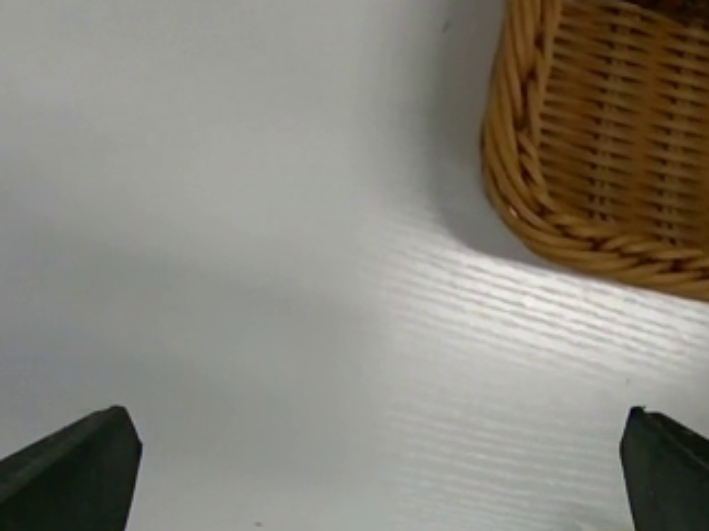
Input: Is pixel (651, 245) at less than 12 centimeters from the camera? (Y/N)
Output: N
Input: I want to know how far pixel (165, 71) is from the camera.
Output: ~31.6 centimeters
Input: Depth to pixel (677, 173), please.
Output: ~32.1 centimeters
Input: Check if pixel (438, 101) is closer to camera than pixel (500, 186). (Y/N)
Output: N
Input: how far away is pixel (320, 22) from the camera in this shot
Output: ~31.9 centimeters
